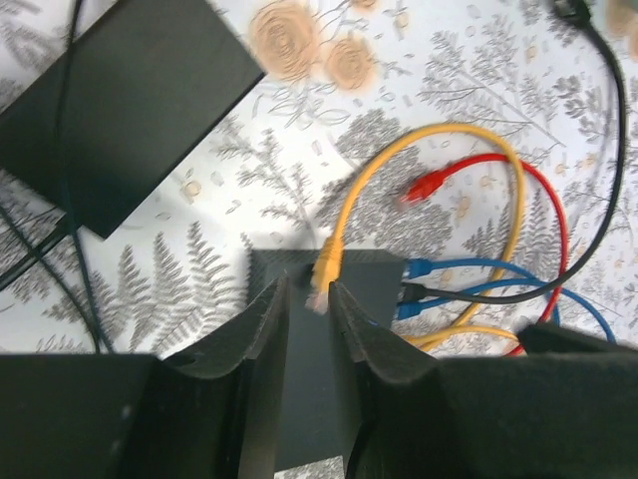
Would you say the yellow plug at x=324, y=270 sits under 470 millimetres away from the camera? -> Yes.
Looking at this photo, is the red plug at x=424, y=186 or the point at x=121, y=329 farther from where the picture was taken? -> The red plug at x=424, y=186.
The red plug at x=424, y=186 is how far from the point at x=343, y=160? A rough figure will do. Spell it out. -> Sixty-two millimetres.
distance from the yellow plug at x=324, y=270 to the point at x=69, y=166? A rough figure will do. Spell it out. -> One hundred twenty-one millimetres.
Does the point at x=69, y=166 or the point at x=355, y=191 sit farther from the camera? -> The point at x=355, y=191.
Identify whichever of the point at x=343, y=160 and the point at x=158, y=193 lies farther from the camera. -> The point at x=343, y=160.
